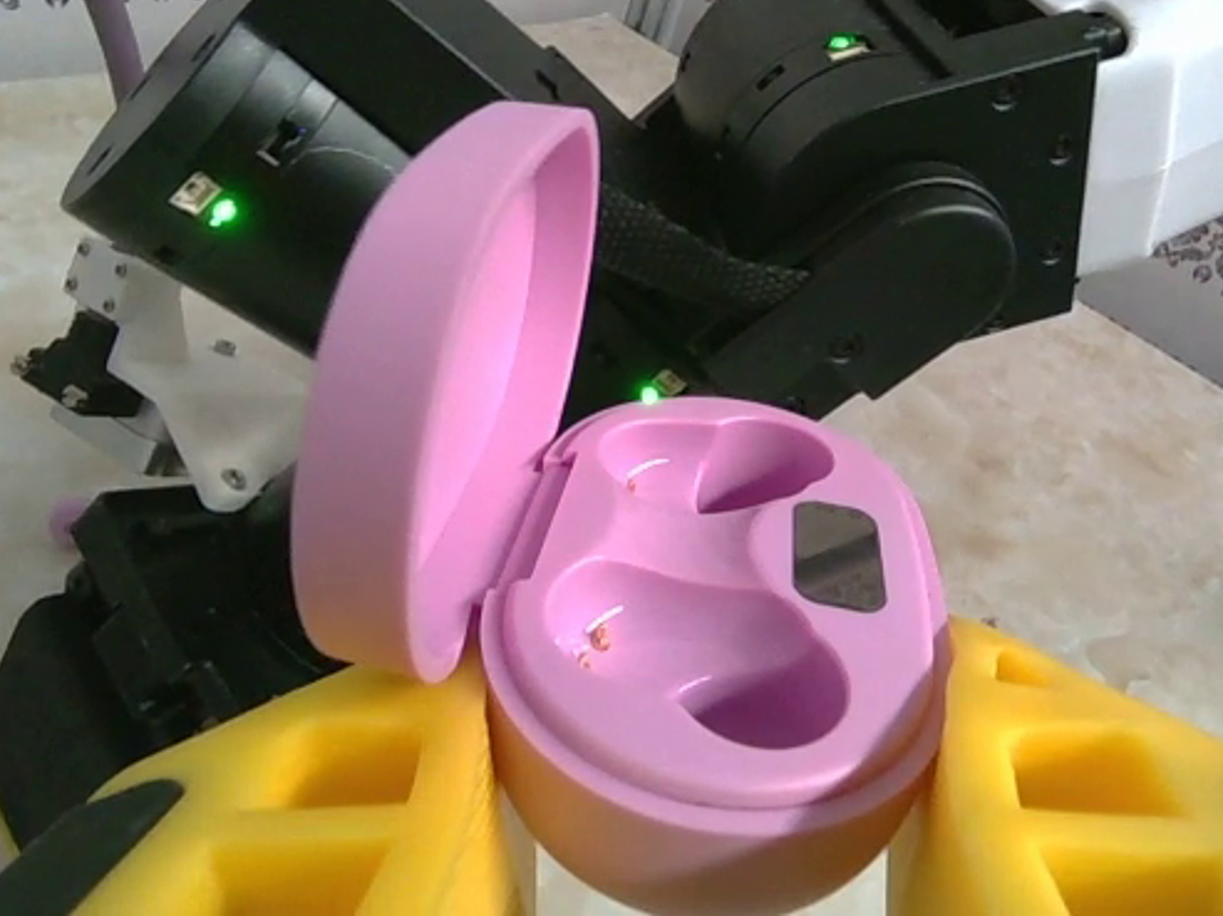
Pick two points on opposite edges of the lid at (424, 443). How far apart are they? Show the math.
Physical size ≈ 4.7 cm
Opposite edges: (369, 664), (509, 103)
Size in the image = √((509 - 369)² + (664 - 103)²) = 578 px
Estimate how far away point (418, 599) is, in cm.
7.0
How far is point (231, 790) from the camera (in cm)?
6.3
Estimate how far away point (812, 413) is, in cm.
17.8
